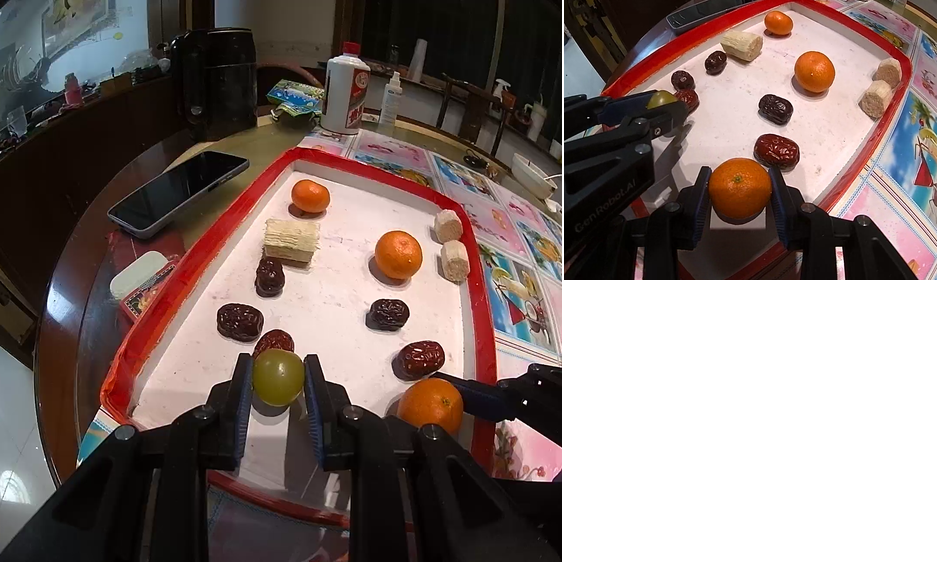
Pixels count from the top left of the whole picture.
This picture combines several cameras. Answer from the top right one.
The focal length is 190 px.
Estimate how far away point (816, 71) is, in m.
0.139
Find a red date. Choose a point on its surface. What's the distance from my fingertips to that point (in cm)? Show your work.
Where the fingertips would meet: at (740, 176), depth: about 12.9 cm
Red date: at (776, 151), depth: about 12.1 cm
Forward = object depth - fingertip depth = 12.1 - 12.9 = -0.8 cm
Right of the fingertips: about 2.4 cm
Down from the fingertips: about -1.9 cm
Total distance = sqrt(forward^2 + right^2 + down^2) = sqrt((-0.8)^2 + 2.4^2 + (-1.9)^2) = 3.2 cm
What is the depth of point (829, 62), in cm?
14.0
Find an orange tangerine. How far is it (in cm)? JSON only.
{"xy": [740, 187], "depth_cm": 9.2}
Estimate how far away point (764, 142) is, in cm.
12.5
